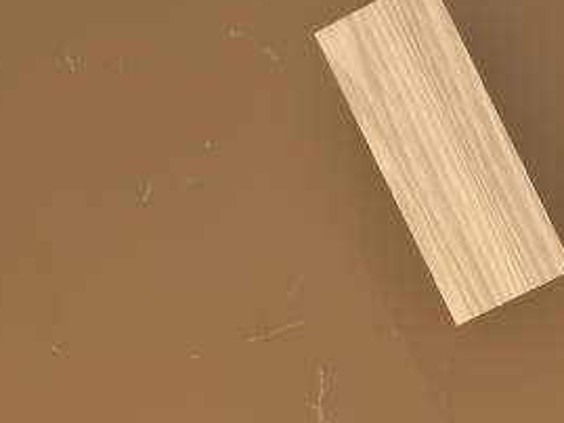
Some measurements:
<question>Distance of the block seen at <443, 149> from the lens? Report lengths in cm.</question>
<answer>33.6 centimeters</answer>
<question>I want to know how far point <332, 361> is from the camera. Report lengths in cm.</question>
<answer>40.3 centimeters</answer>
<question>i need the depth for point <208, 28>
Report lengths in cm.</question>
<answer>42.3 centimeters</answer>
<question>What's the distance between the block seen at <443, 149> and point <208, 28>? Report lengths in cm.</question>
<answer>13.0 centimeters</answer>
